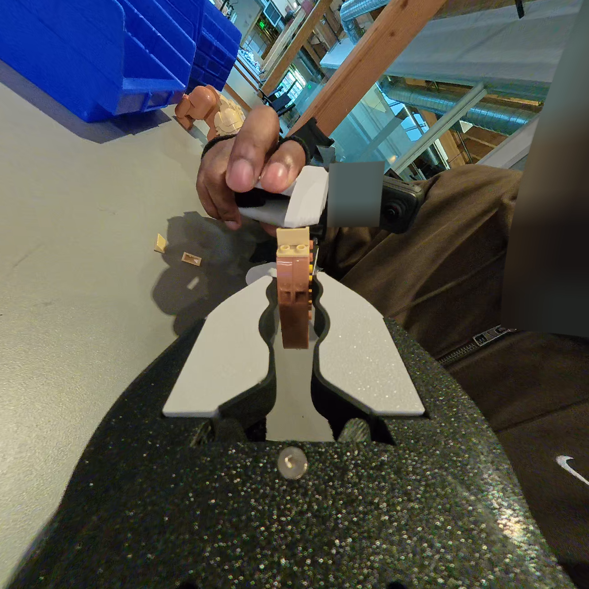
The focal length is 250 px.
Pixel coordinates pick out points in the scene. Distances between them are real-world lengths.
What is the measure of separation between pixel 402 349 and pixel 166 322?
0.15 meters

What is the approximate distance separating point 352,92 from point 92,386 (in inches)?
73.07

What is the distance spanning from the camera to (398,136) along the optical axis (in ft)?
13.86

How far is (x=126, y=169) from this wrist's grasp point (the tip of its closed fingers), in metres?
0.22

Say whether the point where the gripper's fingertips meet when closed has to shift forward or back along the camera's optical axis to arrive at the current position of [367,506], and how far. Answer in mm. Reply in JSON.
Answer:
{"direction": "back", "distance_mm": 100}

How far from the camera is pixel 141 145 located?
287 mm

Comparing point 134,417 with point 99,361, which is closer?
point 134,417

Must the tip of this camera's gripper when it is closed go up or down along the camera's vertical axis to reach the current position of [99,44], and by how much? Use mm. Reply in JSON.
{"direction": "up", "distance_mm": 191}

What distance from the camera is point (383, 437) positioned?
61 millimetres

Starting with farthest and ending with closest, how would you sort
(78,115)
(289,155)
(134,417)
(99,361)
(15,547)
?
(78,115), (289,155), (99,361), (15,547), (134,417)

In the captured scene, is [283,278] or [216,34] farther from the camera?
[216,34]

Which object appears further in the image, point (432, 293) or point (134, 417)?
point (432, 293)

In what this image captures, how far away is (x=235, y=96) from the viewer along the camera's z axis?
132.9 cm

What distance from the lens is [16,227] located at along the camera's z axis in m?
0.14

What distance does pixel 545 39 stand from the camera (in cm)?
203.8

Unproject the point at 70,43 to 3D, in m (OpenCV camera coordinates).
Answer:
(-0.180, -0.202, 0.199)

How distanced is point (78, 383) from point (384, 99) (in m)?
5.89

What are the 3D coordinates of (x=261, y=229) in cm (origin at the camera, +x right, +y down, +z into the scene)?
(-5.1, -10.2, 38.4)

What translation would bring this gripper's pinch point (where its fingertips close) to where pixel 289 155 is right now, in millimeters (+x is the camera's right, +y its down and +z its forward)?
(-2, -79, 12)

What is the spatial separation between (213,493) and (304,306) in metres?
0.09

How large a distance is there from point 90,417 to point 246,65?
5936 millimetres

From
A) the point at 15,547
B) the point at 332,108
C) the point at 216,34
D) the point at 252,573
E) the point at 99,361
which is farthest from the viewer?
the point at 332,108

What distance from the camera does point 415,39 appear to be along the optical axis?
3.42 metres

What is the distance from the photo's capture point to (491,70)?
7.558 feet

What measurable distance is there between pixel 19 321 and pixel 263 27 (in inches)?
282.43

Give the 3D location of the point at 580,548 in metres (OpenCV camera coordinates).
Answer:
(0.193, 0.171, 0.166)

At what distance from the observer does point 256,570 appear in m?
0.04
